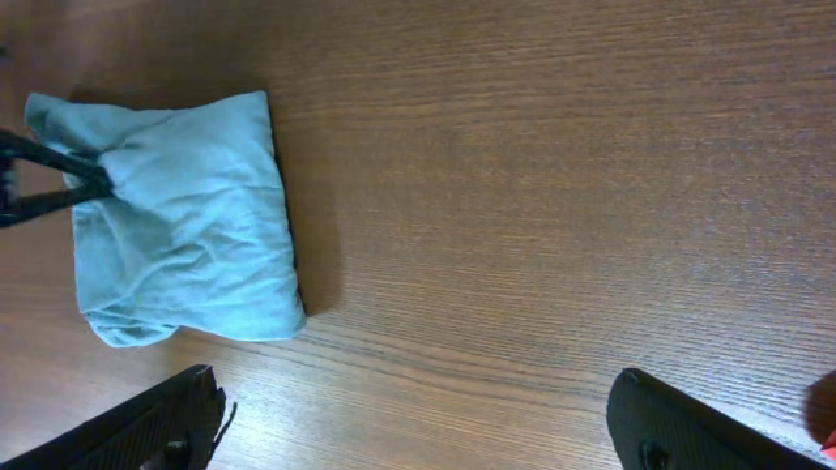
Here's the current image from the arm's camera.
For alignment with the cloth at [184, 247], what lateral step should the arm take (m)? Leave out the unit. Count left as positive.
+0.159
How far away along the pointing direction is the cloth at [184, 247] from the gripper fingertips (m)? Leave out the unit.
0.187
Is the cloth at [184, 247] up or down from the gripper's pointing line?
down
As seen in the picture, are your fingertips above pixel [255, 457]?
yes
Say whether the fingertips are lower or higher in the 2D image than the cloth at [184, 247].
lower
